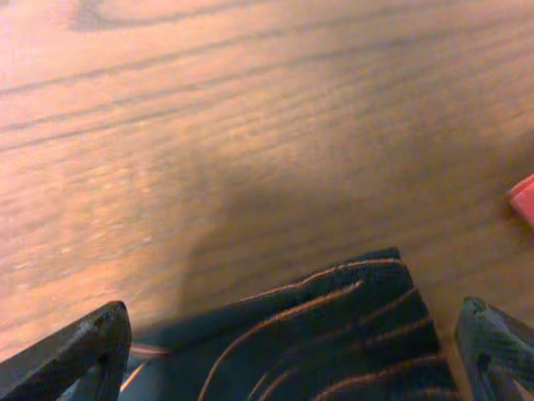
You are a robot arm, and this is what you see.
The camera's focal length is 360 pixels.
Input: Up or down, and how much, to bring the fingers in line with the black fabric at x=329, y=339 in the wrist camera picture? A rough figure will do. Reply in plain English.
Output: It's 14 mm down.
Input: In image terms, is the black fabric at x=329, y=339 left of the end effector?
Output: No
Input: I need the approach-axis distance from the fingertips to the black fabric at x=329, y=339. A rough figure will do. Reply in plain English.
Output: I'd say 11 mm.
